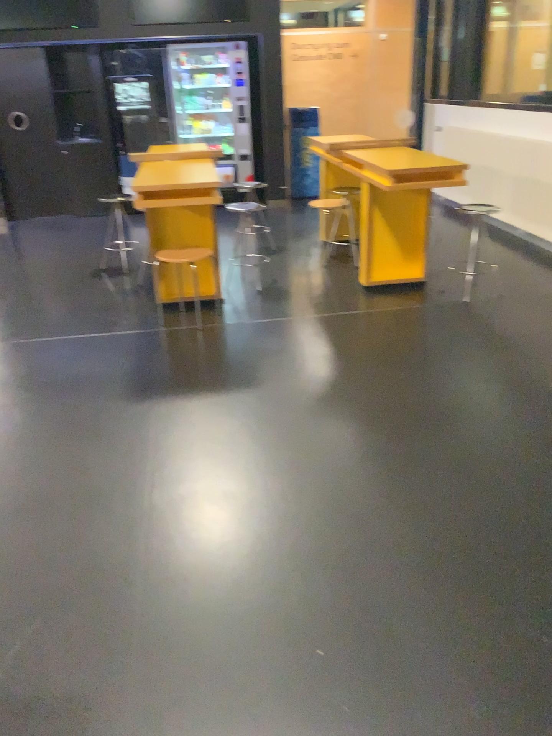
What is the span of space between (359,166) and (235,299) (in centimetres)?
124

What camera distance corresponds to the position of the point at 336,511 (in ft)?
7.18

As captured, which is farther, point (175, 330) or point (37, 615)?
point (175, 330)

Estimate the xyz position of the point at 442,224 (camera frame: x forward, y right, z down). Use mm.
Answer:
(4789, 1316, -1063)

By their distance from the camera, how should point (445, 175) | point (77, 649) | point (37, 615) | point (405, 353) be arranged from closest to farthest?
point (77, 649) < point (37, 615) < point (405, 353) < point (445, 175)

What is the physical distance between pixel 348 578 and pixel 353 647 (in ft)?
0.83

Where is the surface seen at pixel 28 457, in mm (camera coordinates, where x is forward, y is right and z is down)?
(2598, -1045, 413)

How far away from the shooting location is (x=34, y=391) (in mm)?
3170

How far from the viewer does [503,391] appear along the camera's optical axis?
2.95m

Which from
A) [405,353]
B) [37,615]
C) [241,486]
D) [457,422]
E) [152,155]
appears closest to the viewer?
[37,615]

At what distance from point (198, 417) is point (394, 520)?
1108 millimetres

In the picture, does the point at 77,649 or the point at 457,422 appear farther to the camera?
the point at 457,422

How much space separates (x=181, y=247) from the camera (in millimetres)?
4160

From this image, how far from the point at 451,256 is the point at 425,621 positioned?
11.0 ft

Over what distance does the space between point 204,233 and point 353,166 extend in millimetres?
1111

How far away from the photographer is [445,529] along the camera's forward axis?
208cm

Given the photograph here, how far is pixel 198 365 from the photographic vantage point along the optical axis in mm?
3385

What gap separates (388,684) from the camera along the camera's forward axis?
1.56 metres

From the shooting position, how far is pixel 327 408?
113 inches

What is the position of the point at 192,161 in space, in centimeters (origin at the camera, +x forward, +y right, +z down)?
(412, -55, -134)

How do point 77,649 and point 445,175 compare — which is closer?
point 77,649

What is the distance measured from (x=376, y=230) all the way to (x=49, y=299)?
2.47 m

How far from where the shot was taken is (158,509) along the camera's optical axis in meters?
2.25
